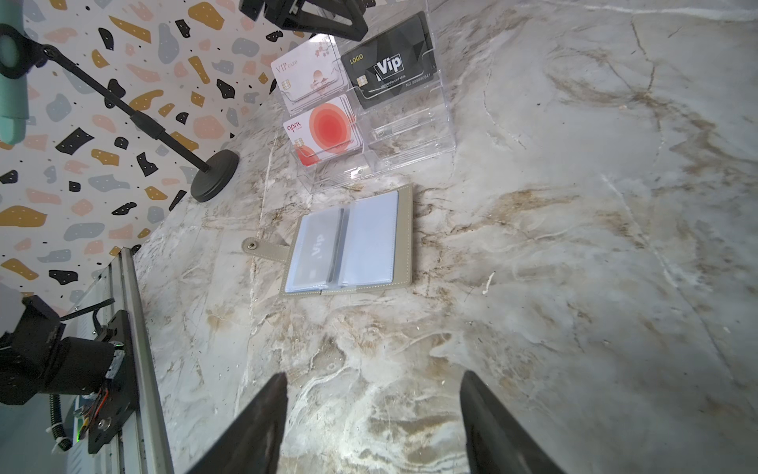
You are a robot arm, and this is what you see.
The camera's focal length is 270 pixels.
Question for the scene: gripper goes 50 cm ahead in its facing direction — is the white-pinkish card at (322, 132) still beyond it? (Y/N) N
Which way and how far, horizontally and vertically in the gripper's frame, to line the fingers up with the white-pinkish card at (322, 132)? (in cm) left 6.5 cm / up 4.8 cm
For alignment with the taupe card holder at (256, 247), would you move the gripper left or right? left
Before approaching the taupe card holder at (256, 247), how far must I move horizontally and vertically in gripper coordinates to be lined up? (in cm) left 15.2 cm / down 7.7 cm
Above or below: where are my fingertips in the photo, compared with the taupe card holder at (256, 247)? below
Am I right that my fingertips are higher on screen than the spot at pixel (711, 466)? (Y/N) Y
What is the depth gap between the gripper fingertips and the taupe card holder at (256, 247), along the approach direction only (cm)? around 23.4 cm
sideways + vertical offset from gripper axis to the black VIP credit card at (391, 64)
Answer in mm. right 15 mm / up 112 mm
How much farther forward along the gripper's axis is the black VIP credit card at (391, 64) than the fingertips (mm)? around 256 mm
